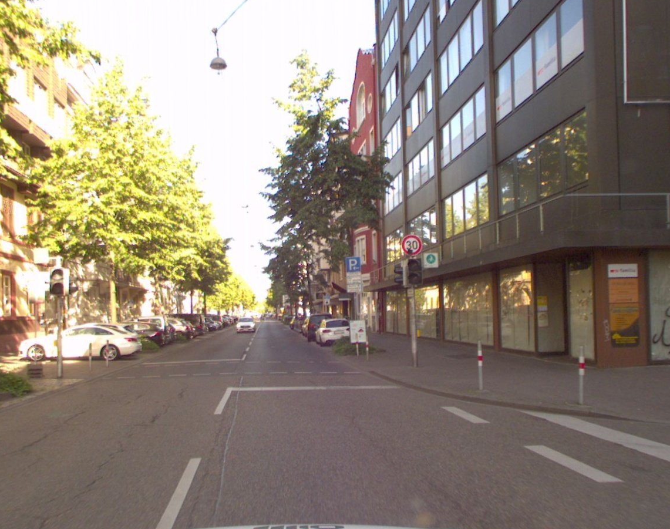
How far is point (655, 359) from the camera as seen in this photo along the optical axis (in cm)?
1383

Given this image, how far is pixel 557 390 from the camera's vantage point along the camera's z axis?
36.1ft

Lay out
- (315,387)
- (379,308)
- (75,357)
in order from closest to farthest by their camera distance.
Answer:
1. (315,387)
2. (75,357)
3. (379,308)

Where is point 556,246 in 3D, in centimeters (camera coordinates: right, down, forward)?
(486, -34, 1317)

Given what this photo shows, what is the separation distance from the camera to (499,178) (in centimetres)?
1985

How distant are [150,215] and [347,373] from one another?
14037 millimetres

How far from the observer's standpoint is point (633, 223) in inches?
543

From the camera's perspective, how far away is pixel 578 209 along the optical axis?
1487cm

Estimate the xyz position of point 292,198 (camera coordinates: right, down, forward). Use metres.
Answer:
(-1.92, -2.74, 24.56)

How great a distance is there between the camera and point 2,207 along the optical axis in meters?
25.3

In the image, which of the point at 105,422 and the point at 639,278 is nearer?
the point at 105,422

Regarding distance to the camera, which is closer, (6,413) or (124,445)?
(124,445)

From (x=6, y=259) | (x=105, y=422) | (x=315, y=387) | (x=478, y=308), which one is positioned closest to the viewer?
(x=105, y=422)

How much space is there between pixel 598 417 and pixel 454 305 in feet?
50.8

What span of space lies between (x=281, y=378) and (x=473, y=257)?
746 cm

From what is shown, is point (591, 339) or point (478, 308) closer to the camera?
point (591, 339)

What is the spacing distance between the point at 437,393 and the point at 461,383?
1.49 meters

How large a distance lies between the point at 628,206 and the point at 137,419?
38.5 ft

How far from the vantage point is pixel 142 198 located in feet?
98.3

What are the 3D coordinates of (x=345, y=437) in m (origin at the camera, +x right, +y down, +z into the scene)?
(0.11, 2.17, 7.11)

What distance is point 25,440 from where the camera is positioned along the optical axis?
7.02 meters

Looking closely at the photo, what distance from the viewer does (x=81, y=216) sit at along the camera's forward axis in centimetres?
2389

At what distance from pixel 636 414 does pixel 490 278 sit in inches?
465
